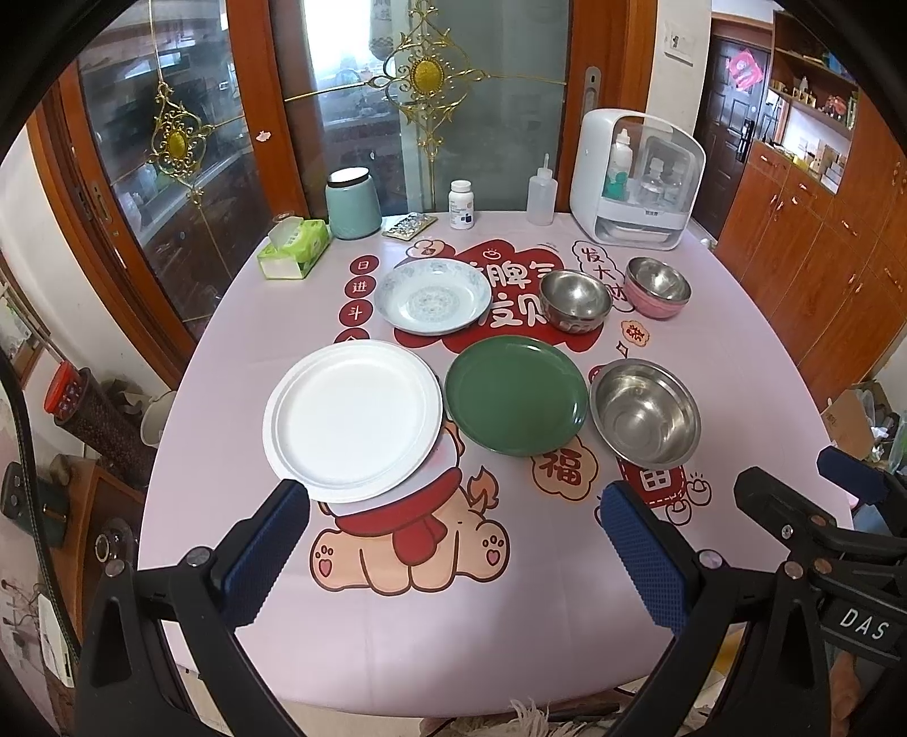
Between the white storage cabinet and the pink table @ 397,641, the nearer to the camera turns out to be the pink table.
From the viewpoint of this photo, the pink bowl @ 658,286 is 0.51 metres away.
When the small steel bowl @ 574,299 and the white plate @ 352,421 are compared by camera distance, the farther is the small steel bowl.
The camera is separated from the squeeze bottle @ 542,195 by 0.64 metres.
